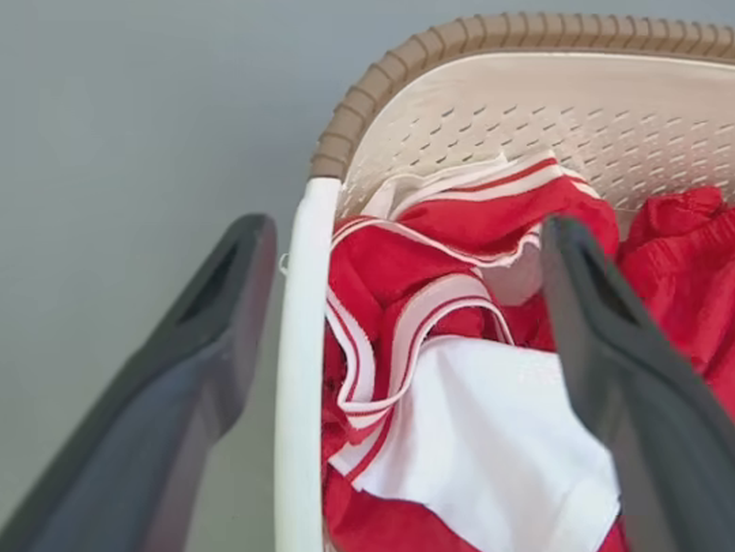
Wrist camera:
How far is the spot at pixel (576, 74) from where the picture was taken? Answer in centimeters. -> 22.1 cm
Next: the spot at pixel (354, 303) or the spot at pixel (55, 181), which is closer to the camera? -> the spot at pixel (354, 303)
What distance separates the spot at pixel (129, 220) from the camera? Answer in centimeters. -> 30.7 cm
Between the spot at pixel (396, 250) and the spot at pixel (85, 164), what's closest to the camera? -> the spot at pixel (396, 250)
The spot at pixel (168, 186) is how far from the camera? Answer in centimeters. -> 31.1 cm
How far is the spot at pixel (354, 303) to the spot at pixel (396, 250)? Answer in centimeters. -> 2.5 cm
